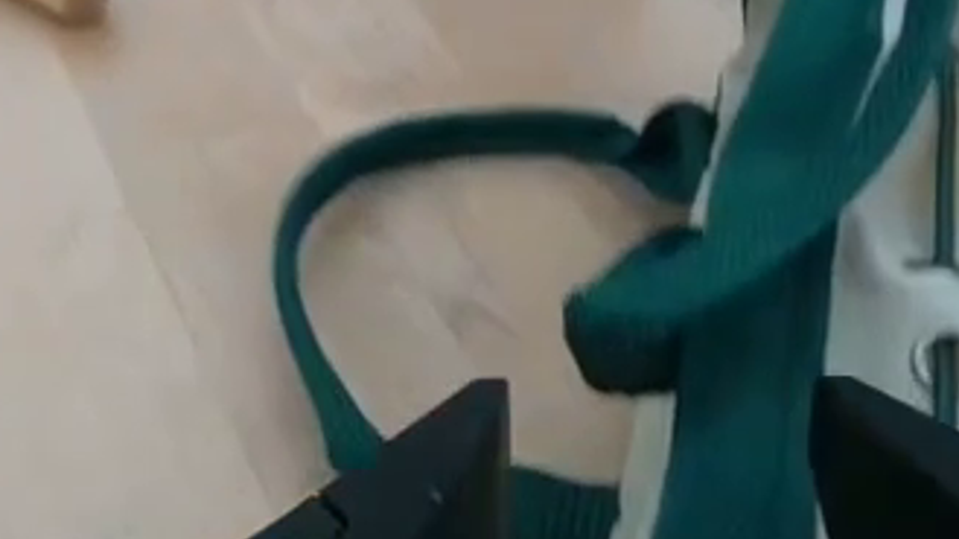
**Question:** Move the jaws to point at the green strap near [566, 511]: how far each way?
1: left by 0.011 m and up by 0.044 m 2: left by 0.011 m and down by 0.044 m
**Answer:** 2

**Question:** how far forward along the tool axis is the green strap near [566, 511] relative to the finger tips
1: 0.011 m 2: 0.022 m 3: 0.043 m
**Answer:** 3

